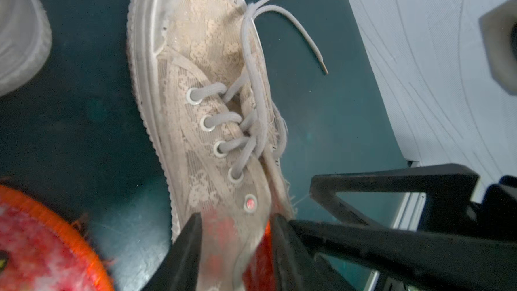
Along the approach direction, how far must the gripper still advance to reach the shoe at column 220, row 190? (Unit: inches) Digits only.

0.2

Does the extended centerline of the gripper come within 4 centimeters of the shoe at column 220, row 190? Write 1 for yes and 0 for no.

1

